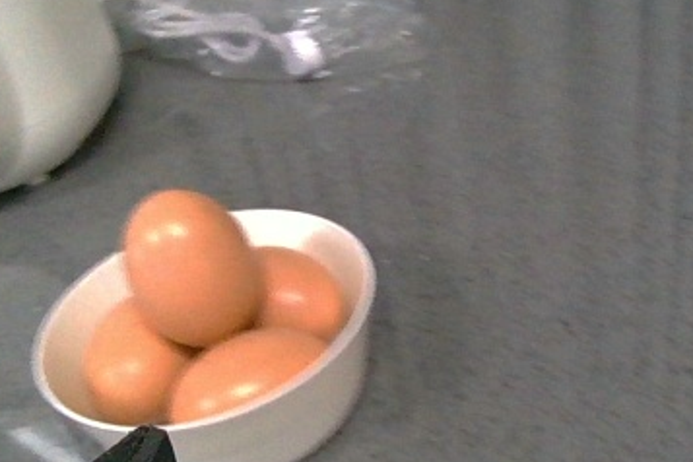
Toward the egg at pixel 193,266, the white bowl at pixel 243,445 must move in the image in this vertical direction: up.
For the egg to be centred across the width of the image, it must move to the right.
